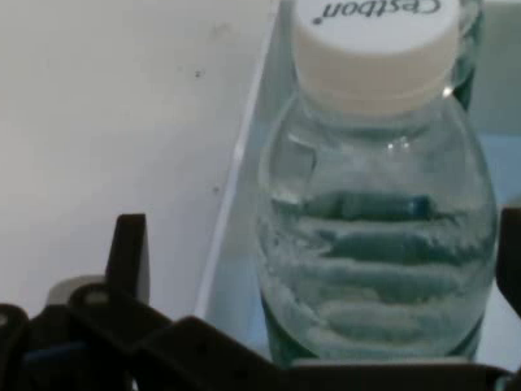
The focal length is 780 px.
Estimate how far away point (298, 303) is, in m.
0.19
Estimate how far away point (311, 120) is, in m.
0.17
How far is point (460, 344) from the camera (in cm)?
19.7
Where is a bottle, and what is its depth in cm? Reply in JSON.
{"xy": [377, 222], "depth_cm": 17.0}
